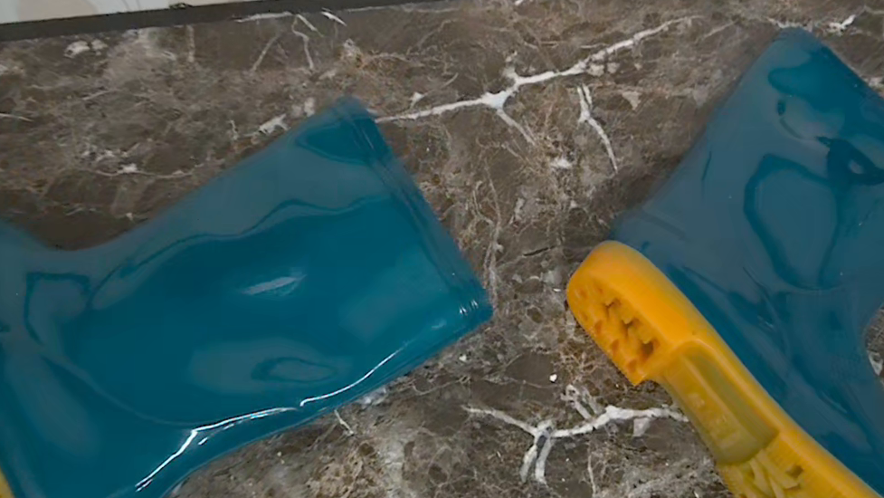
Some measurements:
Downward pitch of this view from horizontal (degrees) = 67
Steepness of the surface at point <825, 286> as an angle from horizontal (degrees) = 13
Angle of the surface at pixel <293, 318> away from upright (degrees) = 77
